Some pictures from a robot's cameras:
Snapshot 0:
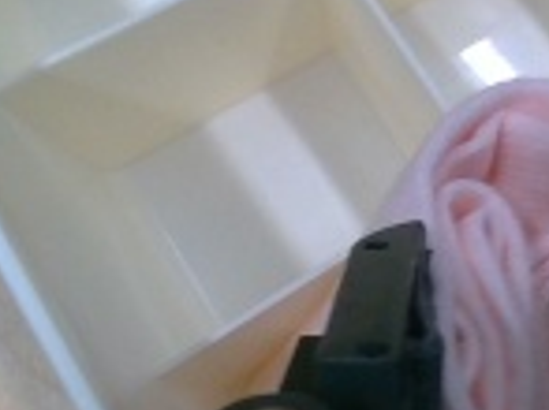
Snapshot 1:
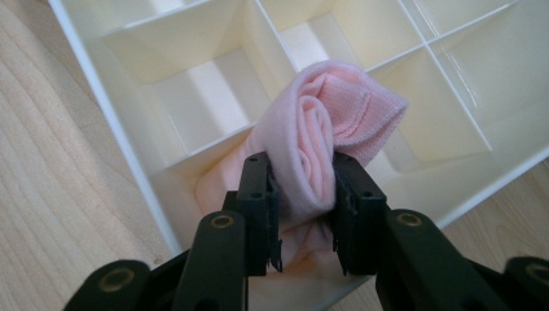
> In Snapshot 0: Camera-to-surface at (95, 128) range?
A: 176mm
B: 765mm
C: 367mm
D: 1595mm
A: 176mm
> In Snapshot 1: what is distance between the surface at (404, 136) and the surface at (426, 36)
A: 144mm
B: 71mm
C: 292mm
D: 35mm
B: 71mm
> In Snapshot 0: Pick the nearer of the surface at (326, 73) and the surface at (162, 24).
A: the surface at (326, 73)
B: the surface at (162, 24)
B: the surface at (162, 24)
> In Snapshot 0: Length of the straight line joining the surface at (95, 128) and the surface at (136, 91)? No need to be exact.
12mm
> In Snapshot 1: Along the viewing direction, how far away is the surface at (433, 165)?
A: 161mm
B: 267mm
A: 161mm
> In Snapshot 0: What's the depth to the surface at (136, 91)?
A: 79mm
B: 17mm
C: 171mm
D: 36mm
C: 171mm
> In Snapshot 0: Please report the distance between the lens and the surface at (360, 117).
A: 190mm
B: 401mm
A: 190mm
